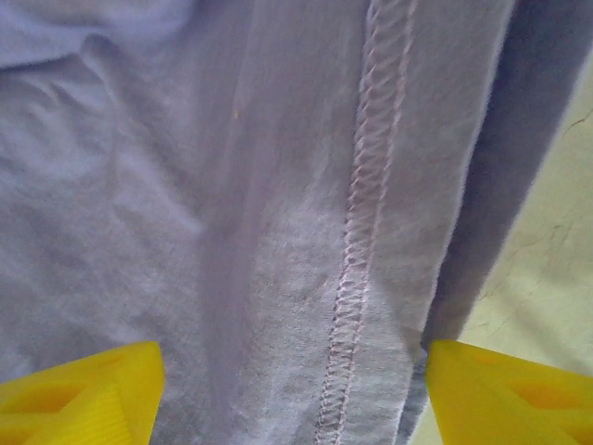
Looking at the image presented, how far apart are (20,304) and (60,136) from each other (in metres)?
0.07

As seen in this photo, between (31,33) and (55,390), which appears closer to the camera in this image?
(55,390)

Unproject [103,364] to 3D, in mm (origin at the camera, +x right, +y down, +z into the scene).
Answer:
(-40, 30, 78)

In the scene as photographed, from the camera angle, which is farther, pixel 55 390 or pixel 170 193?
pixel 170 193

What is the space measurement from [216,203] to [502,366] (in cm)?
10.3

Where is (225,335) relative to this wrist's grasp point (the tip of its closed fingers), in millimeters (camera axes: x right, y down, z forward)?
(-23, 3, 32)

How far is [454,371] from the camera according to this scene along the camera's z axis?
0.259 ft

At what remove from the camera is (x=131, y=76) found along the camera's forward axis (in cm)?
14.3

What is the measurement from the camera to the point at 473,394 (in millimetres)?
71

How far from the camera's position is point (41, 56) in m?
0.14

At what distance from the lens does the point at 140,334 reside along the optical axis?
0.442ft

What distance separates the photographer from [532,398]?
7.2 centimetres

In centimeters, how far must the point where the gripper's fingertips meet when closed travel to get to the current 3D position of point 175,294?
6.4

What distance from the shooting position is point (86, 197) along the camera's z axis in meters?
0.14

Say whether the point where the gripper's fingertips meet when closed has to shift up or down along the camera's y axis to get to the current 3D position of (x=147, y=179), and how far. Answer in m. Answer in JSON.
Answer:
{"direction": "up", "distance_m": 0.052}

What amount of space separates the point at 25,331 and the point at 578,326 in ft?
0.78

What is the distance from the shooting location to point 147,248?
0.14 metres

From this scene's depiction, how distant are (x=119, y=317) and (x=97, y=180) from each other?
5.3cm

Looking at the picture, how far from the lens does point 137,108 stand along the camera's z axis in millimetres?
142

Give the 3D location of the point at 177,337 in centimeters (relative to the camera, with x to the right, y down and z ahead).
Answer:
(-4.2, 4.2, 13.5)

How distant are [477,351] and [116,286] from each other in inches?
4.78

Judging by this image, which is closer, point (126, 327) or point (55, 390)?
point (55, 390)

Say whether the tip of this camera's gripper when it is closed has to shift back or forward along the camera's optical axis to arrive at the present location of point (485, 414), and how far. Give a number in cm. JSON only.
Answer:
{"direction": "back", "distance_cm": 2.5}

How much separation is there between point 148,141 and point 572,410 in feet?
0.47

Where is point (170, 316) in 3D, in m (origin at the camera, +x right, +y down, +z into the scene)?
(-0.045, 0.035, 0.136)
